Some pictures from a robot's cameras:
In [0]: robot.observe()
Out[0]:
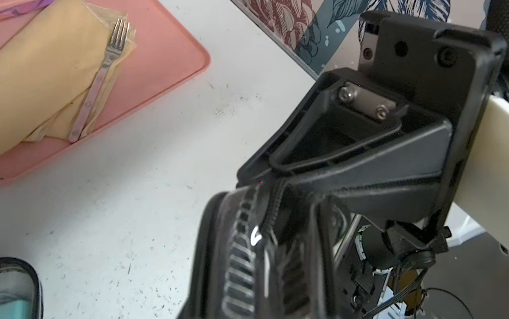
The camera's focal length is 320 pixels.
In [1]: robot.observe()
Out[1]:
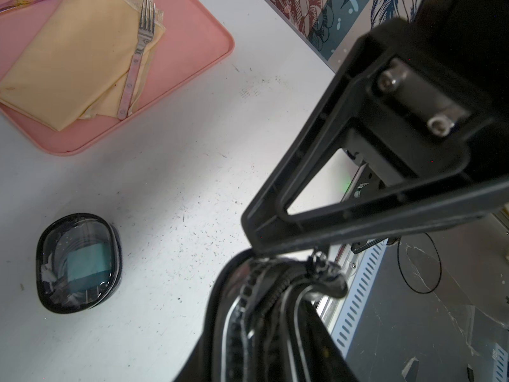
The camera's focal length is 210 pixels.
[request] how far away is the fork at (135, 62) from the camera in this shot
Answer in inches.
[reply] 14.3 inches
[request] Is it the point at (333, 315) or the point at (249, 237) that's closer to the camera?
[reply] the point at (249, 237)
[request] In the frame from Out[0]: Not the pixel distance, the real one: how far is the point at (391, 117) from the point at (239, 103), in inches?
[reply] 18.5 inches
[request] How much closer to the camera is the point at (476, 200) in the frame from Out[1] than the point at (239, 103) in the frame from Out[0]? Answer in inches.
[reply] 20.9 inches
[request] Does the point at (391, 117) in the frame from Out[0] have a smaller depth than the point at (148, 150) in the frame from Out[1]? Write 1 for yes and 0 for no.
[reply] 1
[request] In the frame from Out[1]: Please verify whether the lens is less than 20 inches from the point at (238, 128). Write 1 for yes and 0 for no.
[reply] 1
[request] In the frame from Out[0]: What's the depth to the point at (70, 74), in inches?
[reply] 18.3 inches
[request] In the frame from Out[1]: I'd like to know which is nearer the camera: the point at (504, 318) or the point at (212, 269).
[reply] the point at (212, 269)
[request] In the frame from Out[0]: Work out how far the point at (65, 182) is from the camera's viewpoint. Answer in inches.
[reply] 16.4 inches
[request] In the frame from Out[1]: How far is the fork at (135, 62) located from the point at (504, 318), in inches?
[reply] 37.4 inches
